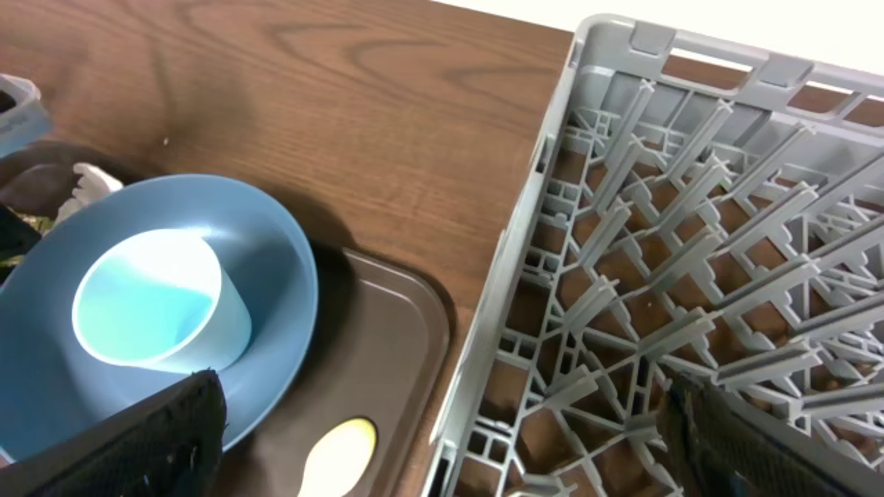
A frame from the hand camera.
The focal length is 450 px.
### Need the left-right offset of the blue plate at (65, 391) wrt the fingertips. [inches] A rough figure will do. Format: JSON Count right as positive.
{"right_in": -9}

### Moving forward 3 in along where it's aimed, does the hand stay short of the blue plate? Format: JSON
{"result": true}

